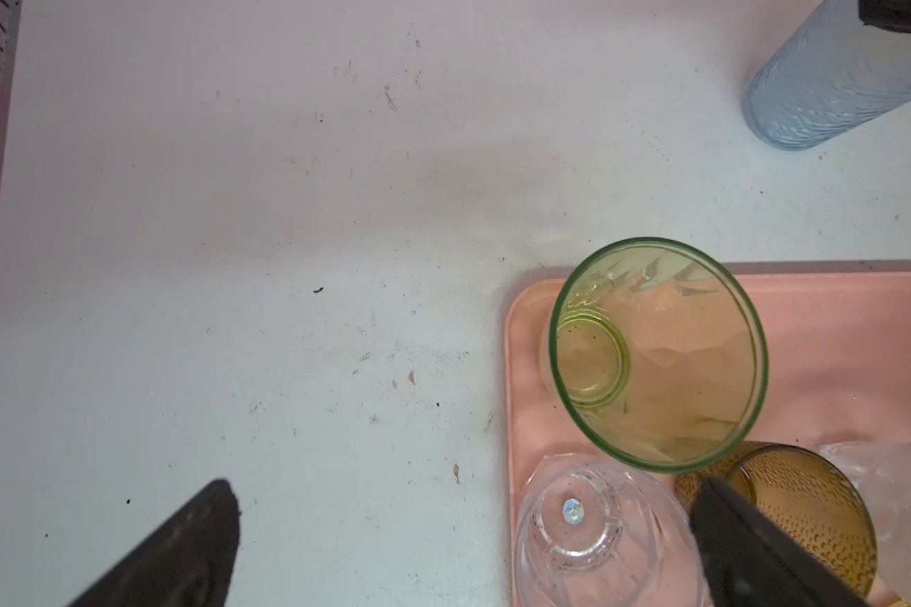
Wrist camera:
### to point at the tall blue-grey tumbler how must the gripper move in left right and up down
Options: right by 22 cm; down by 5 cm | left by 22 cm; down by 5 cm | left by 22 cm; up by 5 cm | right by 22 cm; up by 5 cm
right by 22 cm; up by 5 cm

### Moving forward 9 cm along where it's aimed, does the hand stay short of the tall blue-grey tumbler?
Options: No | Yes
Yes

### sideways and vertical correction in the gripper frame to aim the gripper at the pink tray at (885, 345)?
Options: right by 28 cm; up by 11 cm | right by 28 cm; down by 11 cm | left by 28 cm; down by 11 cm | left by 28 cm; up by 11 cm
right by 28 cm; down by 11 cm

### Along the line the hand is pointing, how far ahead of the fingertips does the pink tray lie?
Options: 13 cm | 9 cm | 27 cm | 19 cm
19 cm

